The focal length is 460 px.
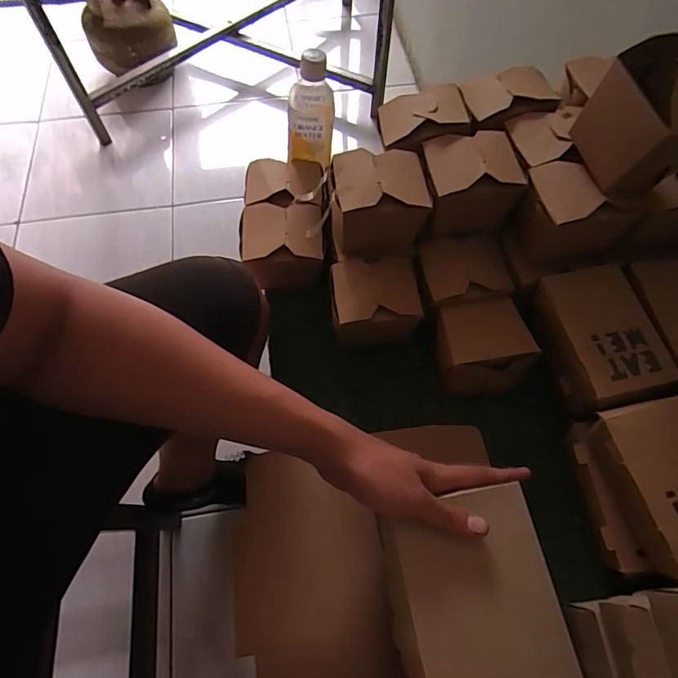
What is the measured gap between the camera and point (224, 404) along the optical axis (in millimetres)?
372

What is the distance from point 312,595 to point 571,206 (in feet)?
1.540

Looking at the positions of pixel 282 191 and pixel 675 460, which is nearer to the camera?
pixel 675 460

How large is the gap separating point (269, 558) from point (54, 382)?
0.911ft

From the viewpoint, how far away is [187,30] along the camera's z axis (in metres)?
1.490

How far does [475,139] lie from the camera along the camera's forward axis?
0.501 metres

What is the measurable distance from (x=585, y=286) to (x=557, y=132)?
17.6 centimetres

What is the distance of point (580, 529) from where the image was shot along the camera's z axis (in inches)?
19.16

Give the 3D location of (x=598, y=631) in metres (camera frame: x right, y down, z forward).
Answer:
(0.219, 0.247, 0.385)

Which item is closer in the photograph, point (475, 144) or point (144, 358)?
point (144, 358)

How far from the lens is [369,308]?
0.509 metres

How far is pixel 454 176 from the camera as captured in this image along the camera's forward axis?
1.624 ft

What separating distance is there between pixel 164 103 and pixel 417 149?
4.223 feet

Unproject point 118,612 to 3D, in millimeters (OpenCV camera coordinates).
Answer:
(-395, 491, 819)

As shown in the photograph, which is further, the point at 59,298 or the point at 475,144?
the point at 475,144

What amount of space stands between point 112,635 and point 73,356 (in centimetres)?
71.4

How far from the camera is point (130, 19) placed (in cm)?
131.5

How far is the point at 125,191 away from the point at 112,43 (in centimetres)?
43.0

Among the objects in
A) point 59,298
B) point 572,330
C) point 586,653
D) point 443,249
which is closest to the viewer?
point 59,298

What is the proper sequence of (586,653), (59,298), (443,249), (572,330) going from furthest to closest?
(443,249), (572,330), (586,653), (59,298)

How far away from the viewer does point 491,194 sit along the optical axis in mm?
489

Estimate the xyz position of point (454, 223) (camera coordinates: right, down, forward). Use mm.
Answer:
(133, -133, 526)

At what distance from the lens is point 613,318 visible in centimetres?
48.3
